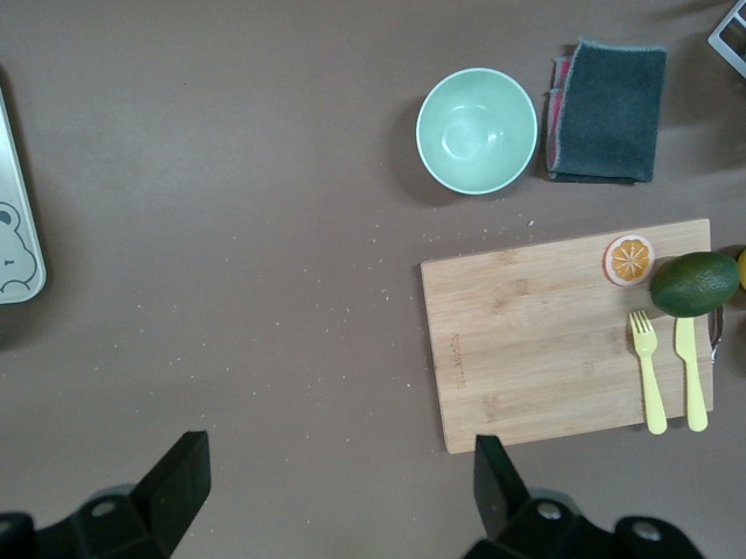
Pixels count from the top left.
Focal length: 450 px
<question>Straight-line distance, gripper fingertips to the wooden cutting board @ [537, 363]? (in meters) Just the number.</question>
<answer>0.418</answer>
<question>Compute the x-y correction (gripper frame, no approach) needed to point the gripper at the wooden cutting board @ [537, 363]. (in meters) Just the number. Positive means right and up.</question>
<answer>0.204, -0.079</answer>
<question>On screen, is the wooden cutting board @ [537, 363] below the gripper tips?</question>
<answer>no</answer>
